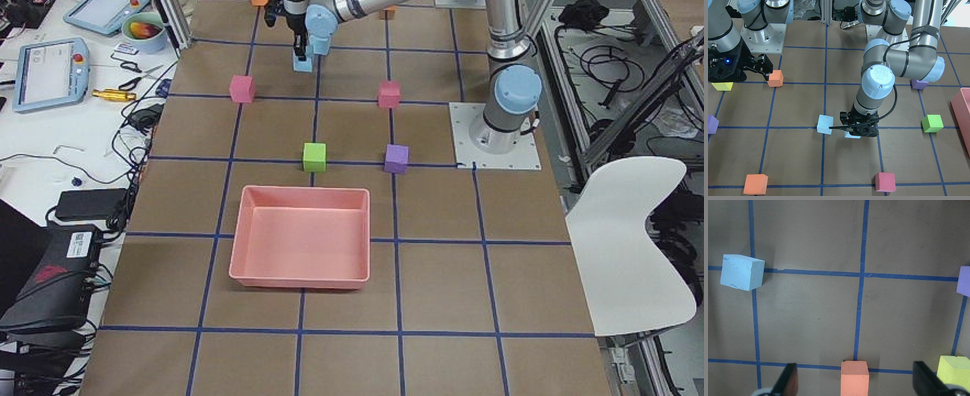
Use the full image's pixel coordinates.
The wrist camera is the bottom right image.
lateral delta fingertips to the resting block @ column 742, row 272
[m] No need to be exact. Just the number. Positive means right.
-0.21
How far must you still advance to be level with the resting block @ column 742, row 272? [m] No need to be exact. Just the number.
0.22
